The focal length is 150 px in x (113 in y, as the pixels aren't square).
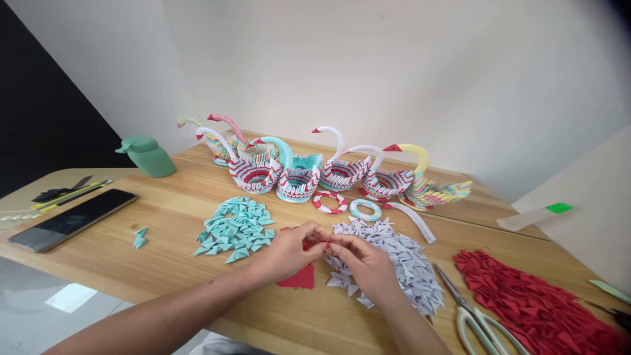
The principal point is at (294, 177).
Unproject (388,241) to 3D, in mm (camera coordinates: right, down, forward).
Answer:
(208, 189, 343)

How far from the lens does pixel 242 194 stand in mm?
438

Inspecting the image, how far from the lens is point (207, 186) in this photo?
447 millimetres

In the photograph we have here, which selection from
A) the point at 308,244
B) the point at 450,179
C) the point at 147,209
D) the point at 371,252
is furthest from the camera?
the point at 450,179

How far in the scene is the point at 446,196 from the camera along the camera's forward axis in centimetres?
40.8

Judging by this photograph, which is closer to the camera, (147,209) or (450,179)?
(147,209)

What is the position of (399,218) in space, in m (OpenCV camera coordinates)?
(0.292, 0.152, 0.428)

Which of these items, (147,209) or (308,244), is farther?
(147,209)

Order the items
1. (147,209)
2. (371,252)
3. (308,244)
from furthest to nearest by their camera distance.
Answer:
(147,209)
(308,244)
(371,252)

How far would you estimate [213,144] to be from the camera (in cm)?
49.7

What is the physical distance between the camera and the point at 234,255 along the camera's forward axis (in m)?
0.29

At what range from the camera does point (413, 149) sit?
0.39 metres

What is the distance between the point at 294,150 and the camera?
2.563 ft

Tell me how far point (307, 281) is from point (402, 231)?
11.13 inches

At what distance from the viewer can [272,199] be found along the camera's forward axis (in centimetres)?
42.5

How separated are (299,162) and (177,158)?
0.43m

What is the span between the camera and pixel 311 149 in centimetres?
79.4

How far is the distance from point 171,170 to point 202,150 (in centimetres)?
19.3

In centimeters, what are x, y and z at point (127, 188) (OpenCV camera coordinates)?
(-43.8, 4.1, 40.5)

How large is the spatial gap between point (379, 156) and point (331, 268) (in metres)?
0.34

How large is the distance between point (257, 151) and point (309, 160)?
0.18 m

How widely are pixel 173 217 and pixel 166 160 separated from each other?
0.22 meters
